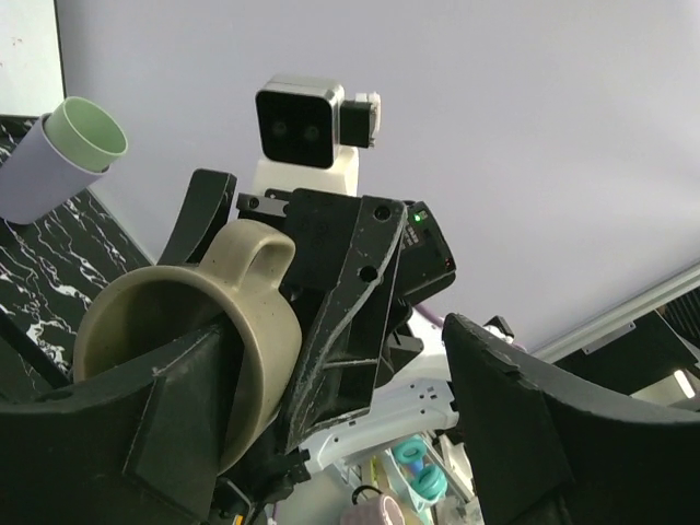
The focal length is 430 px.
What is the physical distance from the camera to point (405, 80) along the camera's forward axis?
0.675 meters

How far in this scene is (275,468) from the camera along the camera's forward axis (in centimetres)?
48.4

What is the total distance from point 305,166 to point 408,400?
0.361m

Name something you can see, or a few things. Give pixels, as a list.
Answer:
- mug [185,328]

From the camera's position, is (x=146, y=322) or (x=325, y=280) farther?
(x=325, y=280)

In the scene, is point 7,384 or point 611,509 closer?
point 611,509

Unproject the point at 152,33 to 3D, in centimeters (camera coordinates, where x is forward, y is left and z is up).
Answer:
(68.4, 32.3, 37.8)

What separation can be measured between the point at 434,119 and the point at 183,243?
58.2cm

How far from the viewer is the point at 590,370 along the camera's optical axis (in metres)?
0.888

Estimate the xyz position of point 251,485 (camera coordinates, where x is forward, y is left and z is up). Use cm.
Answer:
(50.3, 11.9, -26.0)

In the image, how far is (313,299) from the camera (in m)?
0.218

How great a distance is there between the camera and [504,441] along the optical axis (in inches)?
3.75

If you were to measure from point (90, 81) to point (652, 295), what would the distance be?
104.3 centimetres

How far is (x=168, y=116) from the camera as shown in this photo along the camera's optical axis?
2.376 ft

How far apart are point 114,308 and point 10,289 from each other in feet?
1.499

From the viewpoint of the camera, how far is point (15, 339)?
0.946ft

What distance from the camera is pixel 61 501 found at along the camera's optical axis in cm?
5.8

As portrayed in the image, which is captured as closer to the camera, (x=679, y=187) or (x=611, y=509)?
(x=611, y=509)
